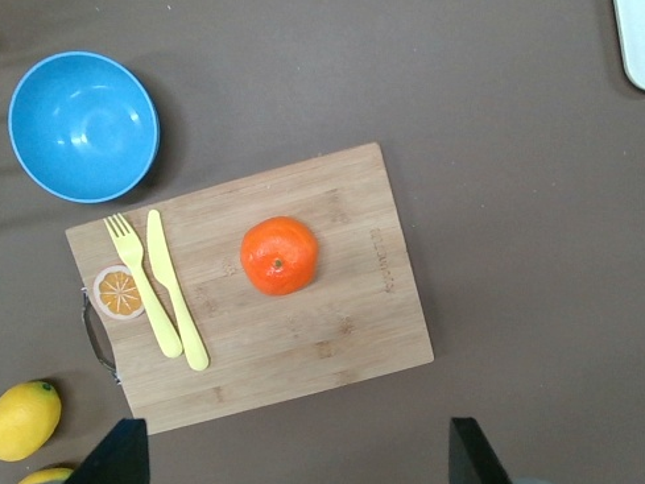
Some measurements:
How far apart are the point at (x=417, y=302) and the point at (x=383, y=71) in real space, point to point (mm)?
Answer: 237 mm
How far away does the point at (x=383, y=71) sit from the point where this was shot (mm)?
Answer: 505 mm
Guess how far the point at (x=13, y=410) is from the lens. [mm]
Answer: 522 mm
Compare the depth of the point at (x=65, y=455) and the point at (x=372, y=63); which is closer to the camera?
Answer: the point at (x=372, y=63)
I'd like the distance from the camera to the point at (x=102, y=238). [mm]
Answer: 523 mm
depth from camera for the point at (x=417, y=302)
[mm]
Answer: 532 mm
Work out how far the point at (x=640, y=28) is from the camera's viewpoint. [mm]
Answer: 491 mm
